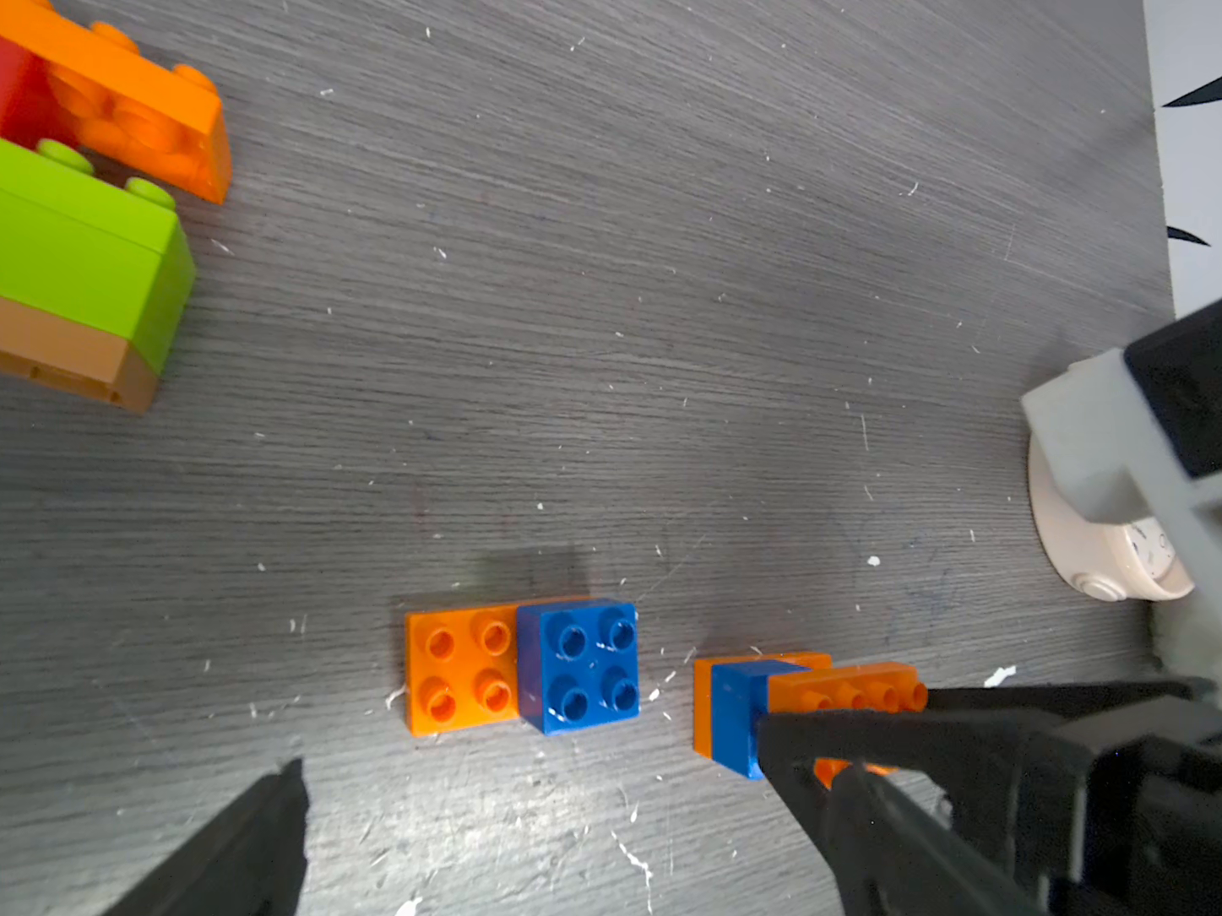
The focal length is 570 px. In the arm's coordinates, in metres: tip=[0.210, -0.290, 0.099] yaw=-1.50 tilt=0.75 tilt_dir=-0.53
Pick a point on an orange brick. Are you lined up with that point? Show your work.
Orange brick: at (462, 645)
Going straight down, the gripper lands at: (435, 715)
Error right in the picture ~ 0.008 m
Error up in the picture ~ 0.016 m
Picture right, in the arm's axes = (cos(yaw), sin(yaw)) = (cos(-1.50), sin(-1.50)) = (0.071, -0.997)
Picture up, in the arm's axes = (-sin(yaw), cos(yaw)) = (0.997, 0.071)
Move = error right * picture right + error up * picture up = 0.008 * (0.071, -0.997) + 0.016 * (0.997, 0.071) = (0.017, -0.007) m
Target = tip + move = (0.210, -0.290) + (0.017, -0.007) = (0.227, -0.297) m
Distance to move = sqrt(0.017**2 + (-0.007)**2) = 0.018 m
Lined up (within 0.02 m)? 0.018 < 0.02, so yes
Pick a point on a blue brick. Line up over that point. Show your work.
Blue brick: at (574, 638)
Going straight down, the gripper lands at: (435, 715)
Error right in the picture ~ 0.034 m
Error up in the picture ~ 0.020 m
Picture right, in the arm's axes = (cos(yaw), sin(yaw)) = (cos(-1.50), sin(-1.50)) = (0.071, -0.997)
Picture up, in the arm's axes = (-sin(yaw), cos(yaw)) = (0.997, 0.071)
Move = error right * picture right + error up * picture up = 0.034 * (0.071, -0.997) + 0.020 * (0.997, 0.071) = (0.022, -0.032) m
Target = tip + move = (0.210, -0.290) + (0.022, -0.032) = (0.232, -0.322) m
Distance to move = sqrt(0.022**2 + (-0.032)**2) = 0.039 m
Lined up before the move (within 0.02 m)? 0.039 >= 0.02, so no
